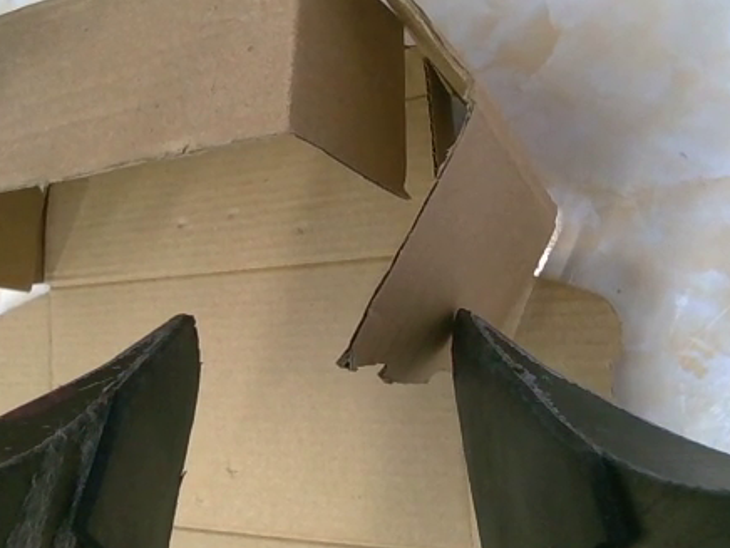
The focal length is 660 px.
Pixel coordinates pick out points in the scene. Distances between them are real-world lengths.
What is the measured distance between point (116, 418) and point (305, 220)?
13.6 centimetres

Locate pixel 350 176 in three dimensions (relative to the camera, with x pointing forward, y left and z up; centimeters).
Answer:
(21.5, 0.5, 3.2)

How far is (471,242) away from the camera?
0.147 metres

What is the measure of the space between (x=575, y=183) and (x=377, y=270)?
0.214 ft

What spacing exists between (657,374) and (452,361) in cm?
6.4

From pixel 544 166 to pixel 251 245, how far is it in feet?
0.332

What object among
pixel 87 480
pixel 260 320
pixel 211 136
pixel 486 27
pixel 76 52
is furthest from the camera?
pixel 260 320

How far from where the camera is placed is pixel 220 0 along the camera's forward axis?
12.3 cm

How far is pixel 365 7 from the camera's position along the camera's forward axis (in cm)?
13.1

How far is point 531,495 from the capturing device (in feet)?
0.311

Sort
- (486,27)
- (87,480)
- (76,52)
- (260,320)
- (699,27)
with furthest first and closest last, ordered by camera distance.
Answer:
(260,320), (486,27), (699,27), (76,52), (87,480)

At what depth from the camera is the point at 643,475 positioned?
0.066 m

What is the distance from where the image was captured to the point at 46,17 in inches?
5.78

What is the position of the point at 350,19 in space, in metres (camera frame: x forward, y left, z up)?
(0.126, 0.003, 0.050)

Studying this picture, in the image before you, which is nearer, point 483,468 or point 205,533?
point 483,468

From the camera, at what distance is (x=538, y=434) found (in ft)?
0.298

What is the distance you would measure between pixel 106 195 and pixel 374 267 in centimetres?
11.9

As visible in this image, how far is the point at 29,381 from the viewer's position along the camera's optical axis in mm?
269

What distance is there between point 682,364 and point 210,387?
0.495ft

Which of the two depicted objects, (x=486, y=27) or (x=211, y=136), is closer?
(x=211, y=136)

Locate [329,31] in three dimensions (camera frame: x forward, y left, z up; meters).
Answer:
(0.120, 0.007, 0.045)

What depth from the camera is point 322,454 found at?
0.216 meters

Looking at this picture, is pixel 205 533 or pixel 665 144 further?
pixel 205 533
